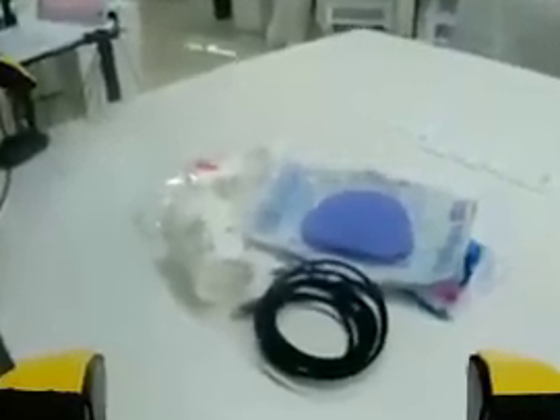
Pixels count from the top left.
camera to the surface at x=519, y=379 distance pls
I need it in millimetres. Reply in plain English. The distance from the camera to the surface at x=519, y=379 is 86 millimetres.
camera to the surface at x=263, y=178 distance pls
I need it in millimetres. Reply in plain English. The distance from the camera to the surface at x=263, y=178 is 495 millimetres.
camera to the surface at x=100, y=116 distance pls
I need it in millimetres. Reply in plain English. The distance from the camera to the surface at x=100, y=116 is 737 millimetres.
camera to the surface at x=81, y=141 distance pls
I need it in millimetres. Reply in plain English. The distance from the camera to the surface at x=81, y=141 is 654 millimetres.
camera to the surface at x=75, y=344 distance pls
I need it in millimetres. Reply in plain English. The distance from the camera to the surface at x=75, y=344 is 335 millimetres.
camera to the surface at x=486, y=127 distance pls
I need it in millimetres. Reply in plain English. The distance from the camera to the surface at x=486, y=127 is 672 millimetres.
